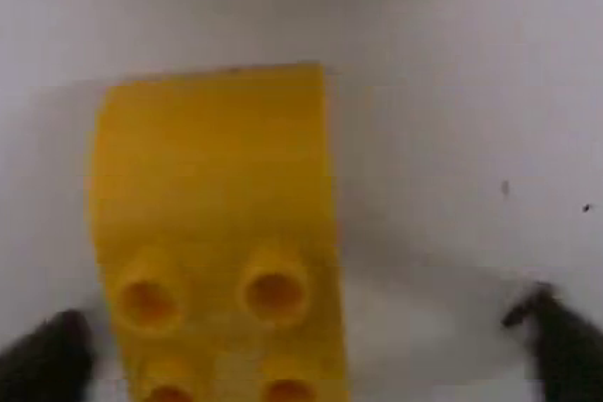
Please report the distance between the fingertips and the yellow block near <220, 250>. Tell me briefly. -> The Euclidean distance from the gripper fingertips to the yellow block near <220, 250> is 1.4 in.
